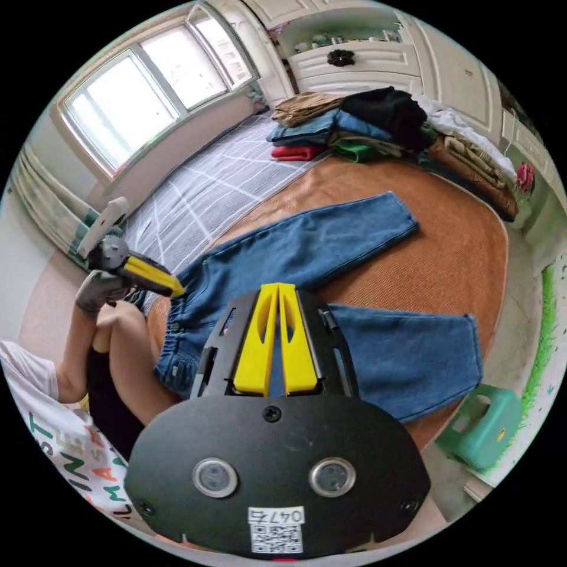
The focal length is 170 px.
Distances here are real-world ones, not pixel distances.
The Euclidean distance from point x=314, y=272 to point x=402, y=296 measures 6.5in.
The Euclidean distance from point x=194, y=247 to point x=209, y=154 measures 46.6in.
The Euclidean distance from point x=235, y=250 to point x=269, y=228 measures 3.8in.
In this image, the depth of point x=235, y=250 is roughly 14.9in.
